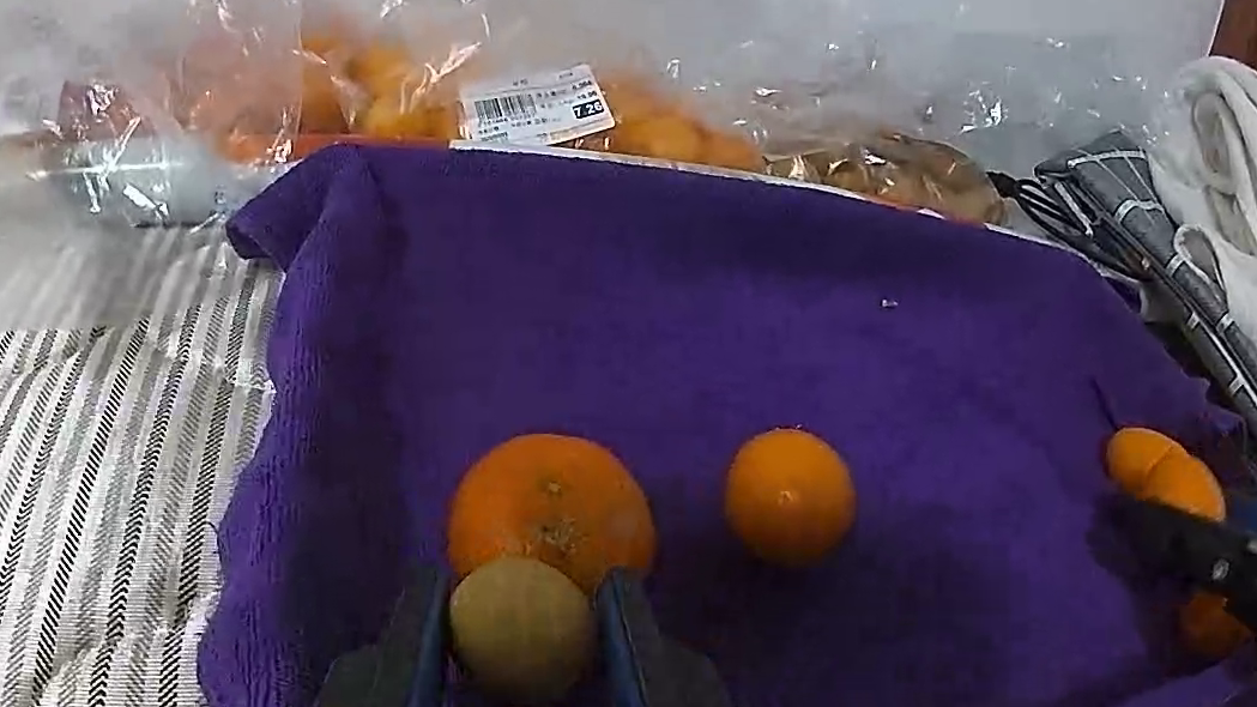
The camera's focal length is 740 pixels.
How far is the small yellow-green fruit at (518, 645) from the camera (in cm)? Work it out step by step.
True span ~ 2.1 cm
Opposite edges: (509, 695), (536, 560)
Span in pixels = sqrt((536 - 509)**2 + (695 - 560)**2) = 138 px
Distance from the camera = focal length * true span / span in pixels = 740 * 2.1 / 138 = 11.3 cm
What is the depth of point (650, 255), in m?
0.24
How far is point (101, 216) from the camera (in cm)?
21.8
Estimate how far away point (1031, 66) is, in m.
0.27
